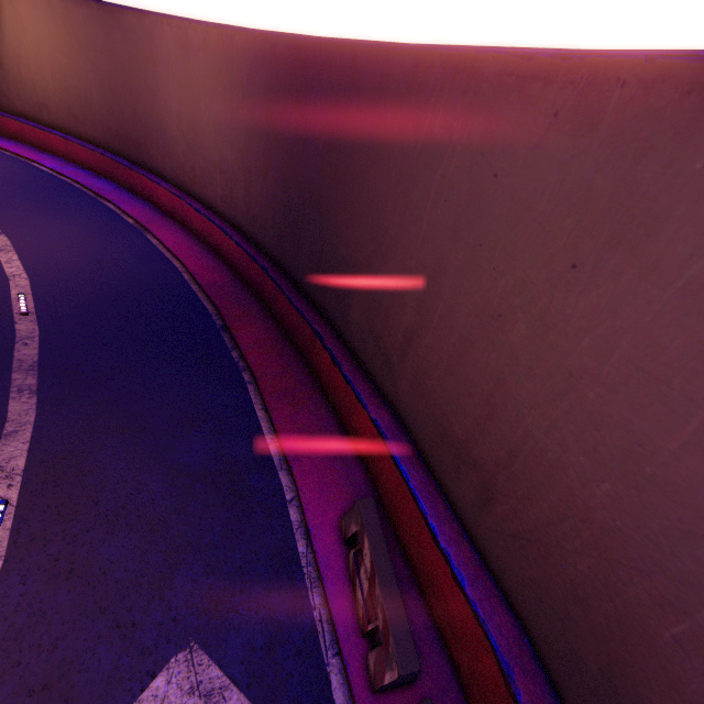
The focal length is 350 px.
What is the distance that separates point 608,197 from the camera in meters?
3.67

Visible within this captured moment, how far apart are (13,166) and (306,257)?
19747mm

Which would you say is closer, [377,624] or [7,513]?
[377,624]

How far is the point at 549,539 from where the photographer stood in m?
4.51

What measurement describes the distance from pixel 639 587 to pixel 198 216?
17.6 metres

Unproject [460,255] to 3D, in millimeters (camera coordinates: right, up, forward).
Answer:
(1755, 1559, 5703)

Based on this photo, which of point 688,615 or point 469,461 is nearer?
point 688,615

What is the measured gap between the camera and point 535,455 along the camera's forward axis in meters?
4.64

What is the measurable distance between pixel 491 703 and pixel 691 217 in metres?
6.23

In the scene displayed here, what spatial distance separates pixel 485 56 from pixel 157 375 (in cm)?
939

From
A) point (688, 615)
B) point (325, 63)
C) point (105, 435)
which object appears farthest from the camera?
point (325, 63)

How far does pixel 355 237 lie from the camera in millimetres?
8484

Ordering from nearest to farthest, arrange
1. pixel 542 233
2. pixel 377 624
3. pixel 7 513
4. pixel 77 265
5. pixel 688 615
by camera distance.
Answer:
pixel 688 615 < pixel 542 233 < pixel 377 624 < pixel 7 513 < pixel 77 265

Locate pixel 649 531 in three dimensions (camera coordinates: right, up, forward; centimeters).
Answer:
(295, -178, 349)

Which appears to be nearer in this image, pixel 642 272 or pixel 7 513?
pixel 642 272

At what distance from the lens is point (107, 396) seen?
8.30m

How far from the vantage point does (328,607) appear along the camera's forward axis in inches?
229

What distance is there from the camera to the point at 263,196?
485 inches

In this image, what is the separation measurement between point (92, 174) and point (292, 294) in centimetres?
1767

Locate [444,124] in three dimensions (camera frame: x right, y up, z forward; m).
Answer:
(1.50, 3.67, 5.68)

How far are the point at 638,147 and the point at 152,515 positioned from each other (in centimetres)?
866

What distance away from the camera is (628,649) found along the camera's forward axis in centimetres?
366

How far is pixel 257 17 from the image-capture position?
10.8 m
